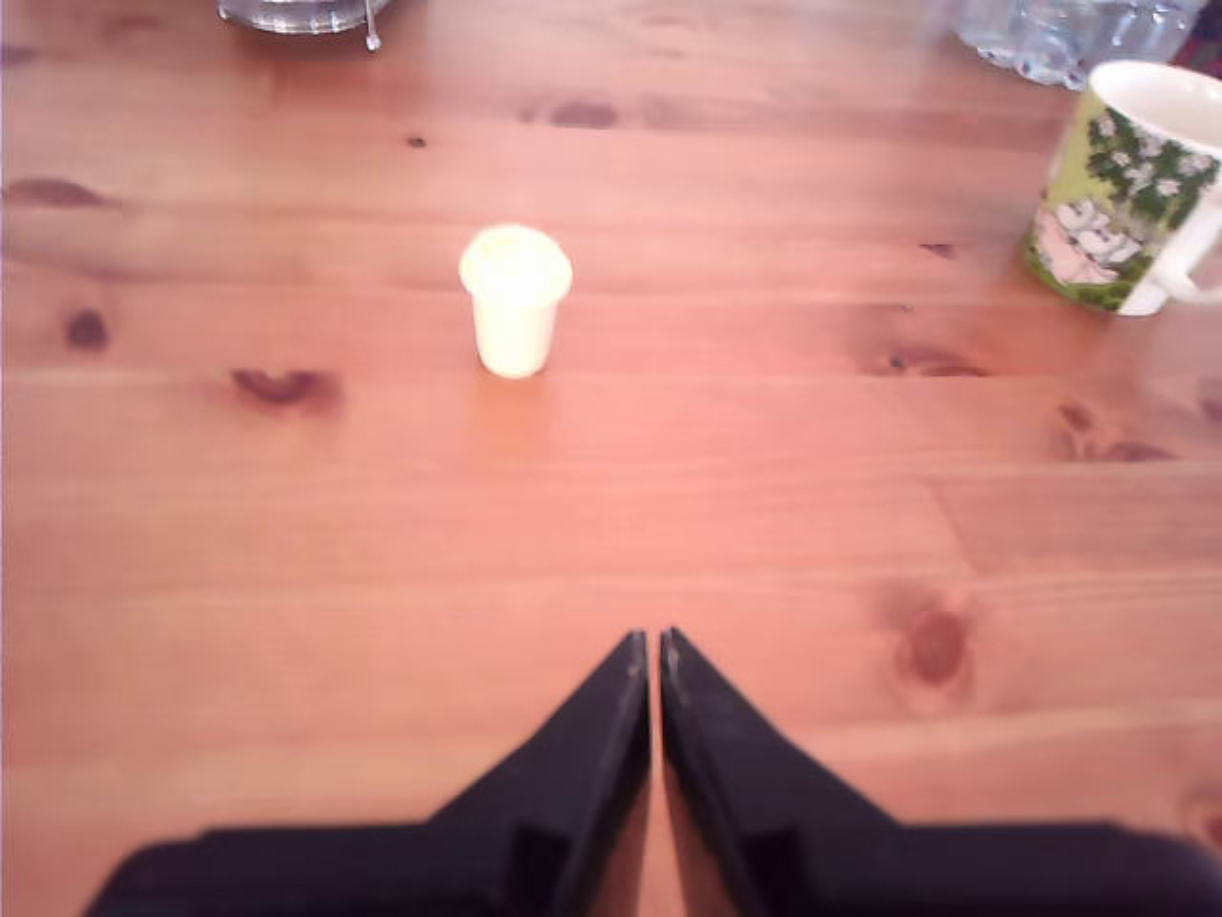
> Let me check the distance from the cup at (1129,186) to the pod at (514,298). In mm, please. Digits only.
260
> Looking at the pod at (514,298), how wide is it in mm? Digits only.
32
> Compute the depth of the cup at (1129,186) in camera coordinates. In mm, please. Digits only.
353
